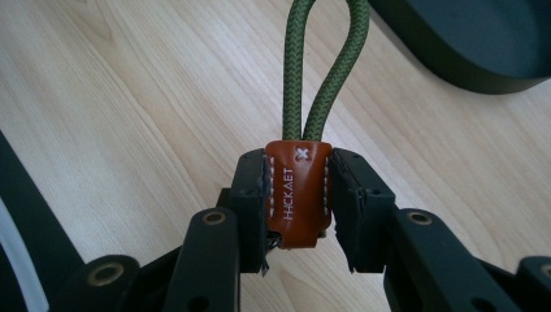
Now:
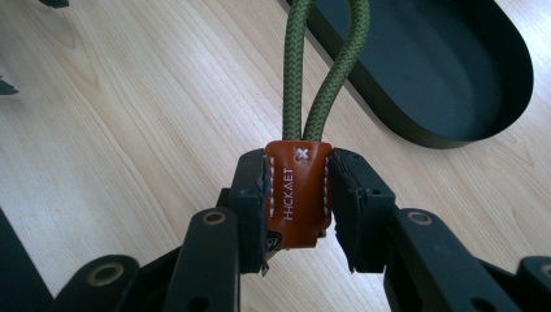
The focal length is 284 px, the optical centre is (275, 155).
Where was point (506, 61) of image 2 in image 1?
out of view
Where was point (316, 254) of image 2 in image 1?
hidden
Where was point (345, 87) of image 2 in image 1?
[380, 29]
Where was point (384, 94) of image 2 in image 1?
[428, 29]
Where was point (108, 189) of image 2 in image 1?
[128, 147]
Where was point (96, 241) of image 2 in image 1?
[119, 201]
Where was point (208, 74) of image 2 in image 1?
[227, 23]
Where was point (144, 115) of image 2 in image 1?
[162, 69]
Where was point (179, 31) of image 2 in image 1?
out of view
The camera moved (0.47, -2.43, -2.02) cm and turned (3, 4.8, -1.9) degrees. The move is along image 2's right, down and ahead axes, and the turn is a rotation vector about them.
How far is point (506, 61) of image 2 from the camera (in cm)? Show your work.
Match in image 1: out of view, so can't triangulate
Estimated depth ≈ 27.2 cm
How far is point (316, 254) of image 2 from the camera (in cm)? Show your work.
Match in image 1: hidden, so can't triangulate
Estimated depth ≈ 22.1 cm
